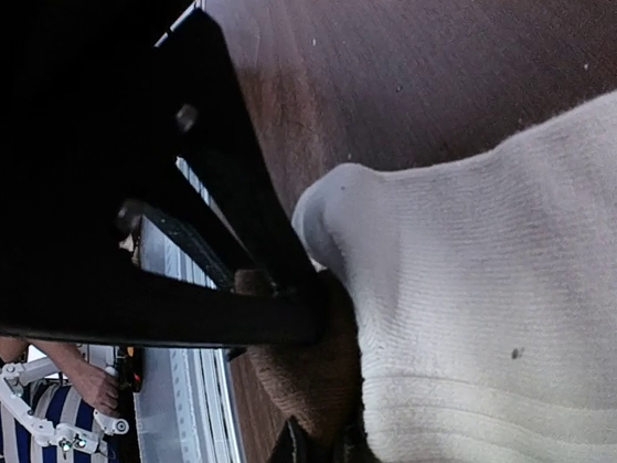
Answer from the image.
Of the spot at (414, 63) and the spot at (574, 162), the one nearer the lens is the spot at (574, 162).
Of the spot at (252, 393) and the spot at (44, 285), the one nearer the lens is the spot at (44, 285).
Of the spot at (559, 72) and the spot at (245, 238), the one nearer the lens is the spot at (559, 72).
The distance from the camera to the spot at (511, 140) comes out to seven centimetres.
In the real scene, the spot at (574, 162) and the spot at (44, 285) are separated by eight centimetres, point to point.
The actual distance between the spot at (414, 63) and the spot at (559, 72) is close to four centimetres.
